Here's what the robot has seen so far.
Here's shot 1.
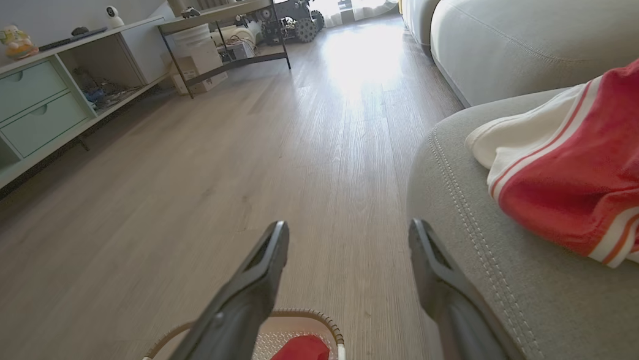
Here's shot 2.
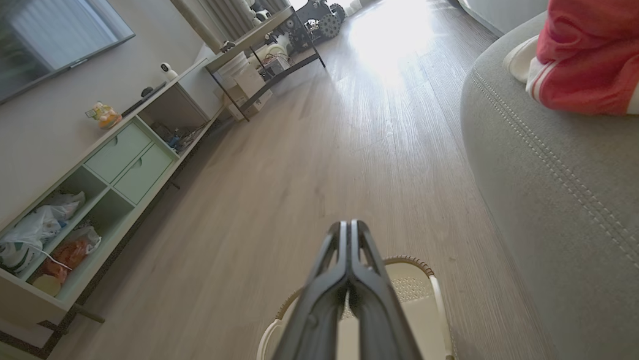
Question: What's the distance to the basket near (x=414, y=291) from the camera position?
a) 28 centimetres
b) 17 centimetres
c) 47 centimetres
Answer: c) 47 centimetres

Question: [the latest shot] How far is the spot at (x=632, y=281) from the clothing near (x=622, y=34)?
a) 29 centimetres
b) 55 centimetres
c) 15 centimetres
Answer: c) 15 centimetres

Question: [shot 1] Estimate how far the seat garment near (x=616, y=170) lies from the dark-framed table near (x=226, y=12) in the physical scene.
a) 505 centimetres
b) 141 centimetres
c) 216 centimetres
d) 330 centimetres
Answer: c) 216 centimetres

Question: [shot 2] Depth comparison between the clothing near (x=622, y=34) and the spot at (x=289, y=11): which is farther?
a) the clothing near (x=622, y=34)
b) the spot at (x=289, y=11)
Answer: b) the spot at (x=289, y=11)

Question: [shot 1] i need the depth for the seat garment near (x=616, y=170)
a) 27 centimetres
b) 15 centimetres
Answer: b) 15 centimetres

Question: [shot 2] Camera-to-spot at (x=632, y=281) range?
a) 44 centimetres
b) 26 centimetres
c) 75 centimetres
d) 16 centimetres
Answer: d) 16 centimetres

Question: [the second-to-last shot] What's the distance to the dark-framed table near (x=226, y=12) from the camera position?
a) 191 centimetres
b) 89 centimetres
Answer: a) 191 centimetres

